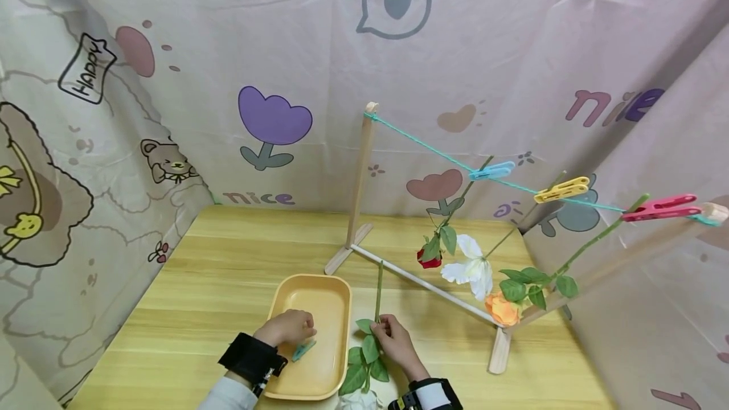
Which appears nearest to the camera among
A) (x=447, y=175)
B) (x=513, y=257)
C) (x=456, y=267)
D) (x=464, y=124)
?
(x=456, y=267)

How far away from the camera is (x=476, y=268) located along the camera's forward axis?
46.6cm

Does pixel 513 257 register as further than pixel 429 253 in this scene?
Yes

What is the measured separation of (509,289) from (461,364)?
208 mm

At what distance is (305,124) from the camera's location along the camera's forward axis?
1.787 feet

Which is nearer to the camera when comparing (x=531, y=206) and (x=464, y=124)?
(x=464, y=124)

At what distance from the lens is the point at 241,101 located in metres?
0.501

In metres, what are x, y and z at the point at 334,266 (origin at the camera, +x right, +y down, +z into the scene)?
(-0.067, 0.174, 0.674)

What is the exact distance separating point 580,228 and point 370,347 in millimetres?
528

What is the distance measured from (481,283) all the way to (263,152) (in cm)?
54.5

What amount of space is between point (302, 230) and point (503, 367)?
0.595 meters

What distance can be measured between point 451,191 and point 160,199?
2.427 feet

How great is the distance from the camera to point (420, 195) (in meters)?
0.734

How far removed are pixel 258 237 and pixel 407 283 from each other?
43.4cm

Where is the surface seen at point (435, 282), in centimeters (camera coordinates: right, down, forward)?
(18.7, 21.1, 64.9)

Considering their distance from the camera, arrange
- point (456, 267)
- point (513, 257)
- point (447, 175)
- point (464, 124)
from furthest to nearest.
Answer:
point (513, 257) > point (447, 175) > point (464, 124) > point (456, 267)

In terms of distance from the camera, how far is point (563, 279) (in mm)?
405

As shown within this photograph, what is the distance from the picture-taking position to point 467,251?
20.03 inches

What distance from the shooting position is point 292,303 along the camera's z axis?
591 mm

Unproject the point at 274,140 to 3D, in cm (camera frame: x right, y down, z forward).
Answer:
(-18.9, -15.8, 57.0)

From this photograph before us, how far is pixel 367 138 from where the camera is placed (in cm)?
42.3

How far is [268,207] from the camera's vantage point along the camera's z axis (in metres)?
0.834

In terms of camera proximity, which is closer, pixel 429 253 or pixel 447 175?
pixel 429 253
